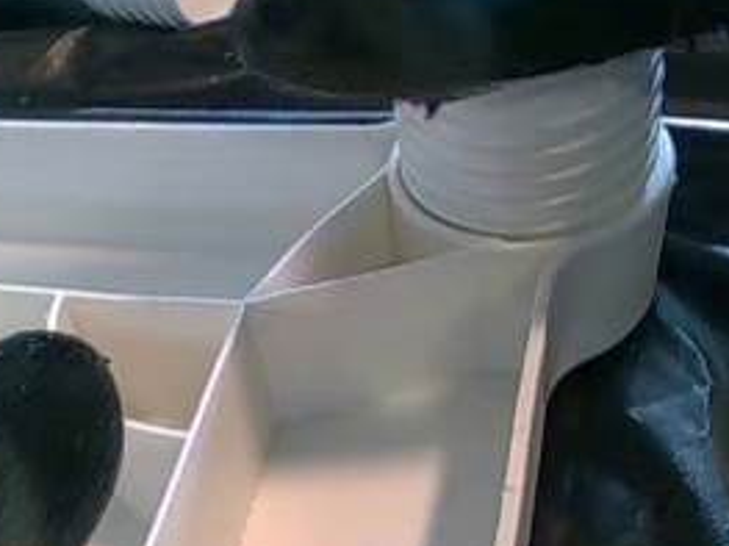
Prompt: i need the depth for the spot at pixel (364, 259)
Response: 0.220 metres

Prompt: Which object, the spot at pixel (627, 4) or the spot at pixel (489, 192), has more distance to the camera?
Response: The spot at pixel (489, 192)

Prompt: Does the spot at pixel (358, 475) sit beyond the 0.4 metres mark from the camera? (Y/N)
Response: N

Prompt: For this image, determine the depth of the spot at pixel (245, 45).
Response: 0.180 metres

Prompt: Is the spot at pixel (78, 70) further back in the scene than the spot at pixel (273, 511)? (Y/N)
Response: Y

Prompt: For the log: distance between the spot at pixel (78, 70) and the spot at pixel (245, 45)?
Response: 0.160 metres

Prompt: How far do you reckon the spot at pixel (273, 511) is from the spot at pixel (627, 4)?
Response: 0.104 metres

